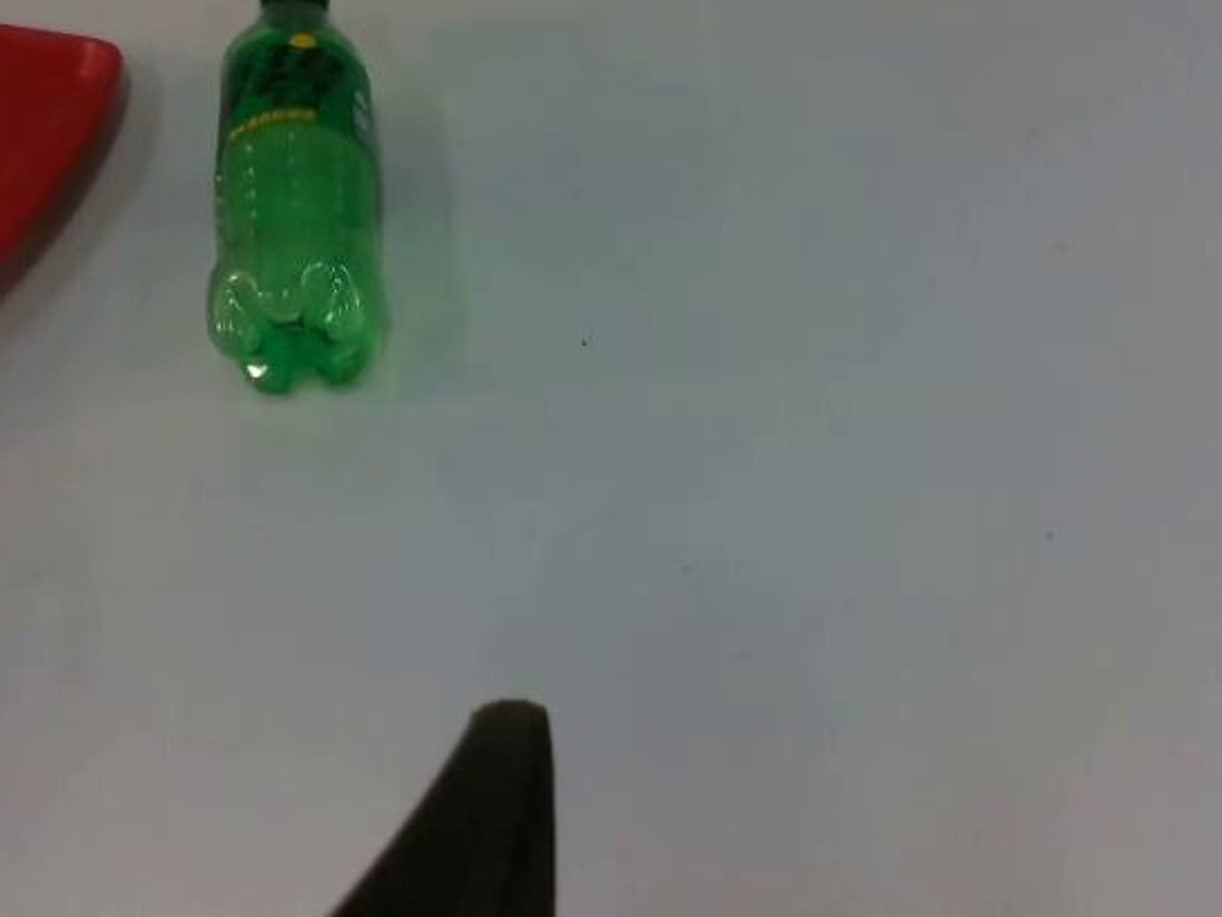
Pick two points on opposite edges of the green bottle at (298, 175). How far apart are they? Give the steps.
Actual size ≈ 6.2 cm
Edges: (217, 179), (378, 172)
Apparent size = √((378 − 217)² + (179 − 172)²) = 161 px
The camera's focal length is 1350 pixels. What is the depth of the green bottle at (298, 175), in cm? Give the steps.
Depth = focal length × actual size ÷ apparent size = 1350 × 6.2 ÷ 161 = 52.0 cm
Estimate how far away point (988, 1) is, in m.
0.67
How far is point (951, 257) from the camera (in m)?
0.55
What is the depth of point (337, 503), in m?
0.48
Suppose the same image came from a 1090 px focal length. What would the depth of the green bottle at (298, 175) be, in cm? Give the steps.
Depth = focal length × actual size ÷ apparent size = 1090 × 6.2 ÷ 161 = 42.0 cm
